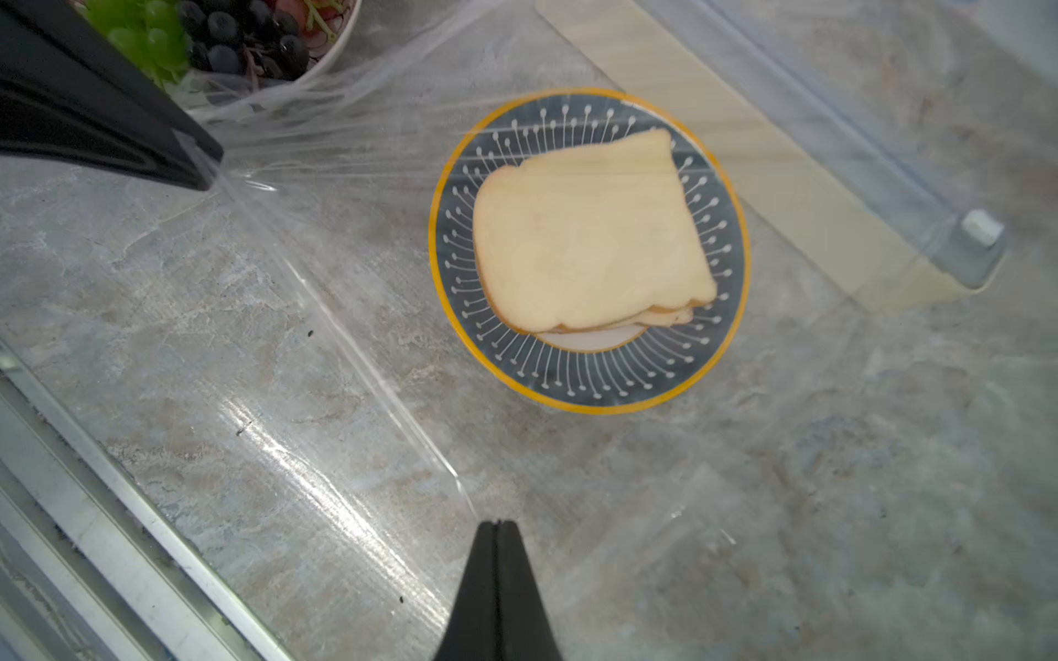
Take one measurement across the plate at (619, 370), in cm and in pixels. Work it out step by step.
Actual span ≈ 21.7 cm
Edges: (431, 259), (748, 244)
Span in the image = √((748 − 431)² + (259 − 244)²) = 317 px
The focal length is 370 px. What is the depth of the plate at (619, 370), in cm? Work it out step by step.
Depth = focal length × actual span ÷ span in the image = 370 × 21.7 ÷ 317 = 25.3 cm
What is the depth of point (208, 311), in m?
0.245
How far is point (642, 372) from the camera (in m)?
0.245
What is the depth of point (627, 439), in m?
0.253
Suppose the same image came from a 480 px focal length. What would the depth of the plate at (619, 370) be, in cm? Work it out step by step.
Depth = focal length × actual span ÷ span in the image = 480 × 21.7 ÷ 317 = 32.9 cm
